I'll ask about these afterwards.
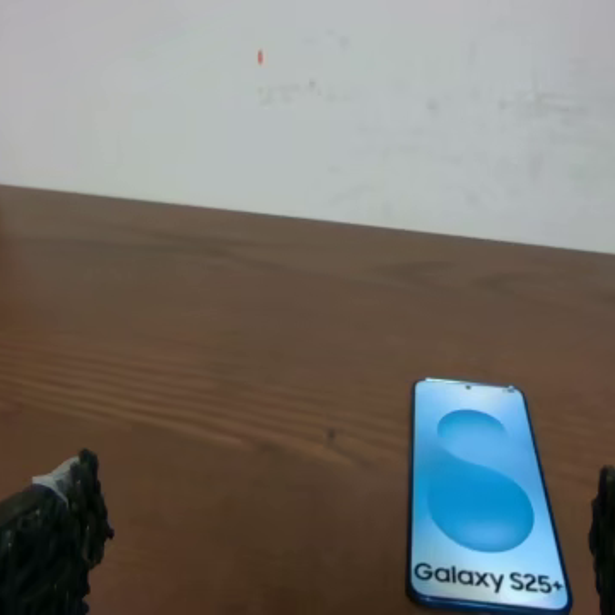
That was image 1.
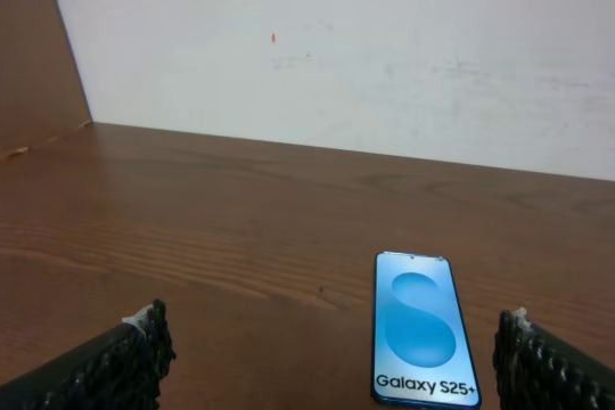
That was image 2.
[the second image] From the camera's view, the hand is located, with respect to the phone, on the left.
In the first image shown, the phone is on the right.
